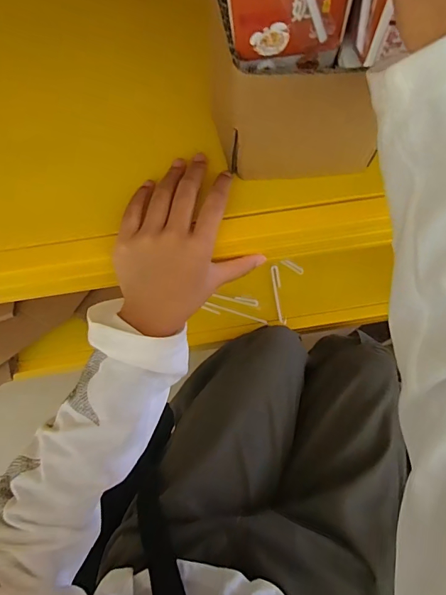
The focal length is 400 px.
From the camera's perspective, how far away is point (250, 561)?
0.441 metres

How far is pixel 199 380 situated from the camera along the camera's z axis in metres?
0.622

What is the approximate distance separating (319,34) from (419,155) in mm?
97

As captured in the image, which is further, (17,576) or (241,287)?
(241,287)

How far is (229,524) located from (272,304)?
333mm

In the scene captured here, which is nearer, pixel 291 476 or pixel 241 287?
pixel 291 476

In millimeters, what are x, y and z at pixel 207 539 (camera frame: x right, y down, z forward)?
(-18, 270, 456)

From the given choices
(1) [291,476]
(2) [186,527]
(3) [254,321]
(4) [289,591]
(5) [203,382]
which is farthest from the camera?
(3) [254,321]

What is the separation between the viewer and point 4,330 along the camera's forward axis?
0.635 meters

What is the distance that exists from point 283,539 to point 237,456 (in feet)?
0.334

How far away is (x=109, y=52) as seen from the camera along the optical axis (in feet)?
1.992

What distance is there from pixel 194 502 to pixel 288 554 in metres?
0.117

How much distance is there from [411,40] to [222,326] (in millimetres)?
543

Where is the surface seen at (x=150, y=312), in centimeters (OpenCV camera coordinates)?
(-5.6, 1.2, 31.1)

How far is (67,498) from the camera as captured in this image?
307 mm

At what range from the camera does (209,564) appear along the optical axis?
445 mm

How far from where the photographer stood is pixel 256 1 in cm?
20.2

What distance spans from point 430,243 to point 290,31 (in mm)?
139

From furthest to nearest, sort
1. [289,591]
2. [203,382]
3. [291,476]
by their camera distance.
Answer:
1. [203,382]
2. [291,476]
3. [289,591]

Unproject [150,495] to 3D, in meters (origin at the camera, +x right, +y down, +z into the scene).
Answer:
(-0.090, 0.245, 0.505)

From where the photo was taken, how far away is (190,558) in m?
0.447

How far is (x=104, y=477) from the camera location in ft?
1.045
